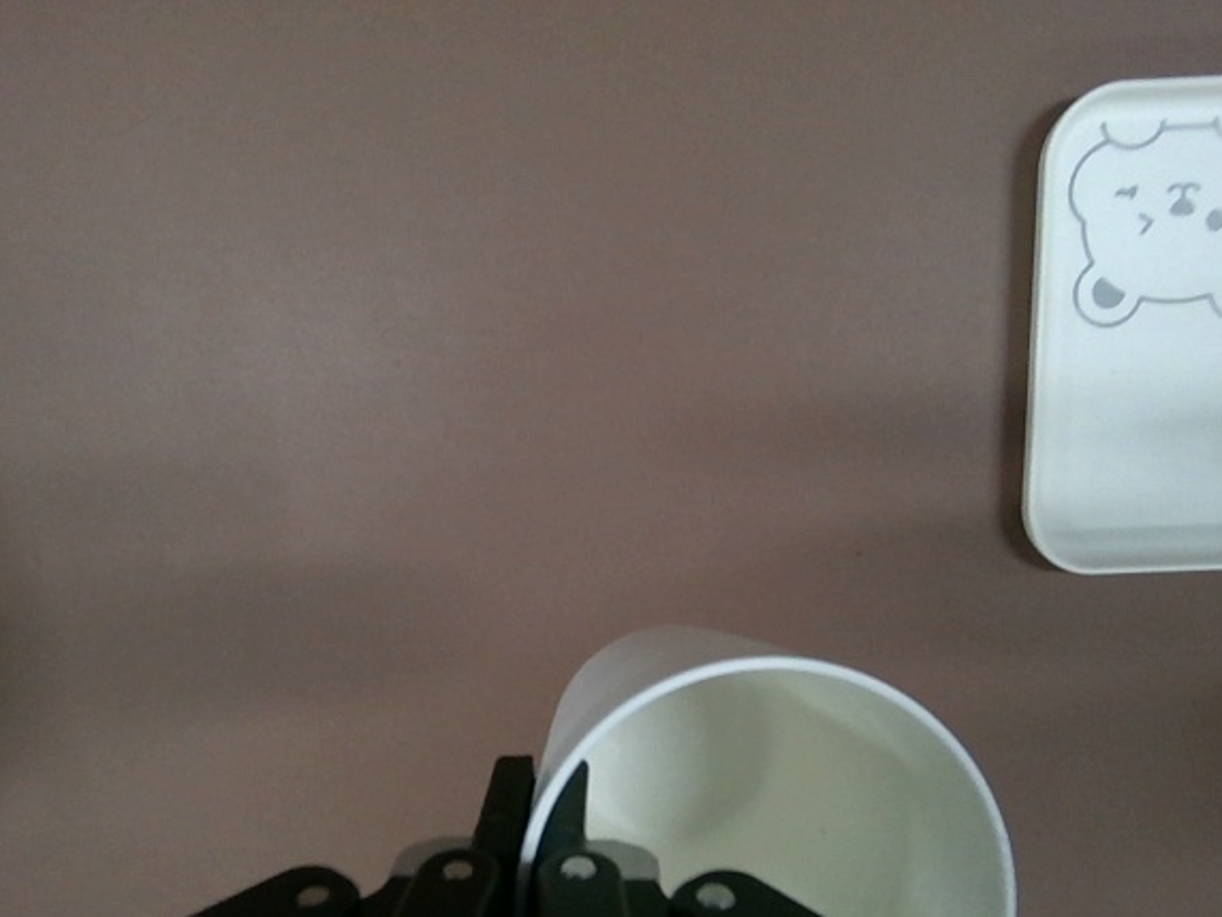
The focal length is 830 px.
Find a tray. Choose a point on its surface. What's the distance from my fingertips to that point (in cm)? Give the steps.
Where the fingertips would meet: at (538, 835), depth ≈ 16.4 cm
Tray: at (1150, 428), depth ≈ 39.1 cm
Forward = object depth − fingertip depth = 39.1 − 16.4 = 22.7 cm
Right of the fingertips ≈ 27.7 cm
Down from the fingertips ≈ -10.7 cm
Distance = √(forward² + right² + down²) = √(22.7² + 27.7² + (-10.7)²) = 37.4 cm
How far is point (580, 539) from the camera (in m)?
0.41
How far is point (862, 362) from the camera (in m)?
0.39
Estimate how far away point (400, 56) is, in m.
0.37
